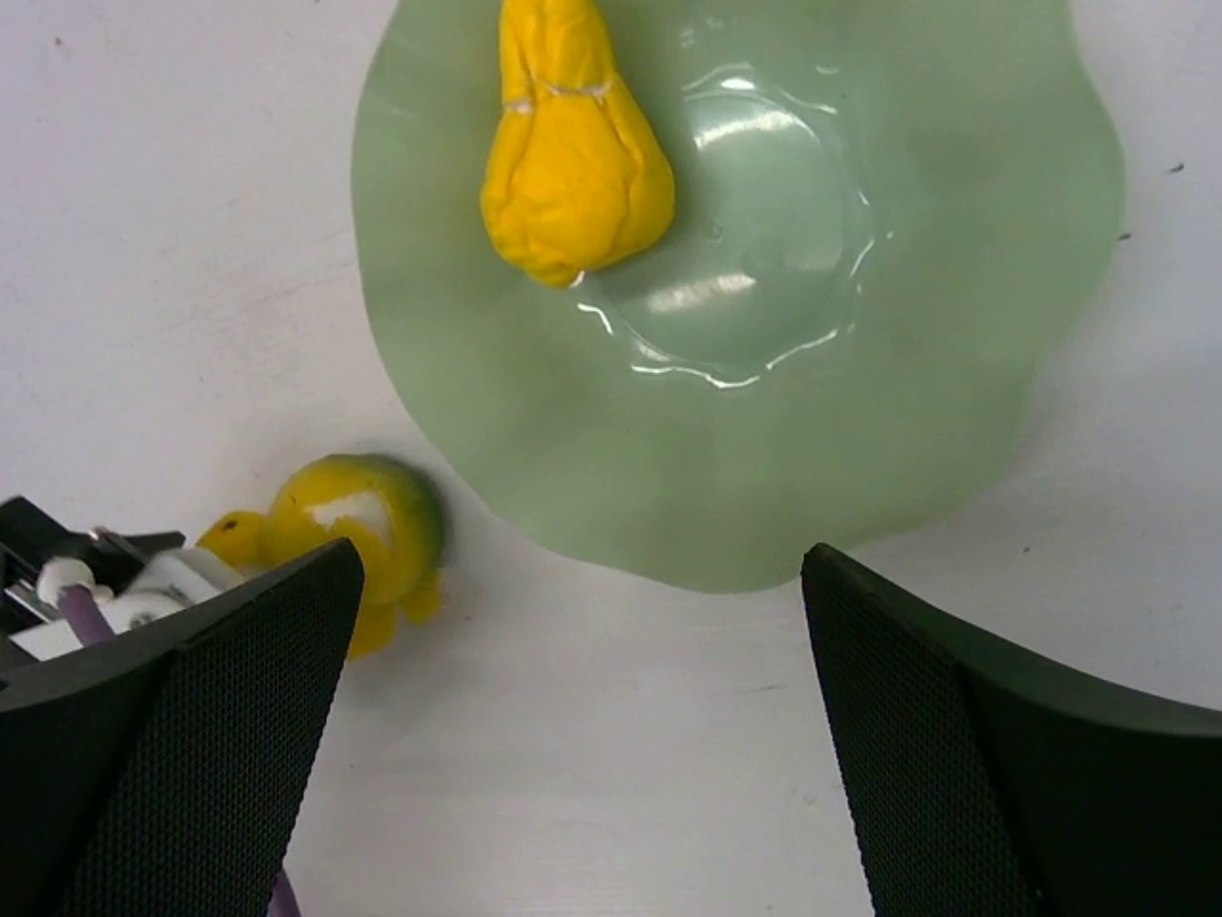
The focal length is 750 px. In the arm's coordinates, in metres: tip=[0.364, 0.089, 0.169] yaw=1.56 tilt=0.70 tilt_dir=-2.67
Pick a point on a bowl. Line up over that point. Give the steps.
Bowl: pixel (804, 373)
Where the gripper would land: (740, 408)
Offset right in the picture ≈ 0.022 m
Offset up in the picture ≈ 0.014 m
Picture right, in the arm's axes = (cos(yaw), sin(yaw)) = (cos(1.56), sin(1.56)) = (0.011, 1.000)
Picture up, in the arm's axes = (-sin(yaw), cos(yaw)) = (-1.000, 0.011)
Move = offset right * picture right + offset up * picture up = 0.022 * (0.011, 1.000) + 0.014 * (-1.000, 0.011) = (-0.014, 0.022) m
New position = tip + move = (0.364, 0.089) + (-0.014, 0.022) = (0.350, 0.111) m
Length of the move = sqrt((-0.014)^2 + 0.022^2) = 0.026 m
Lined up already (within 0.02 m)? 0.026 >= 0.02, so no
